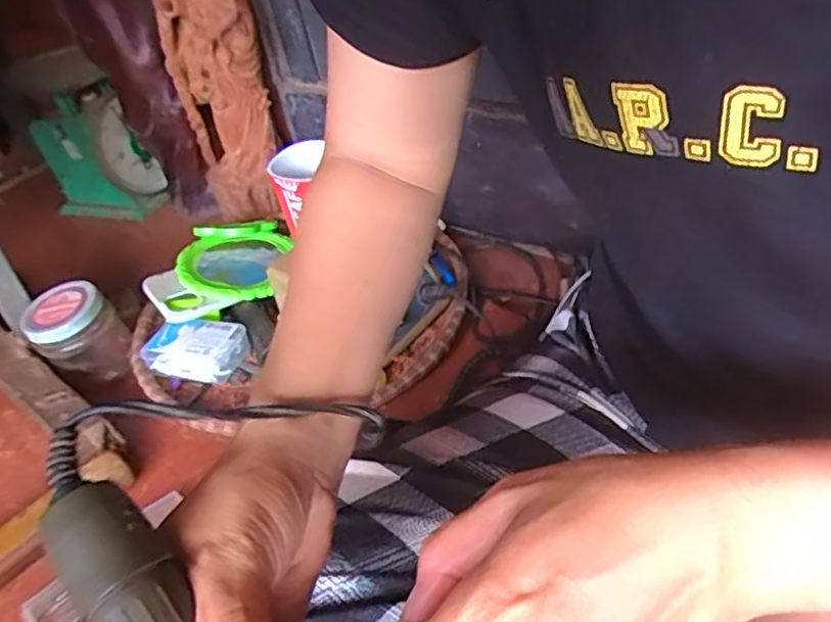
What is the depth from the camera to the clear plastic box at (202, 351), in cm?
61.8
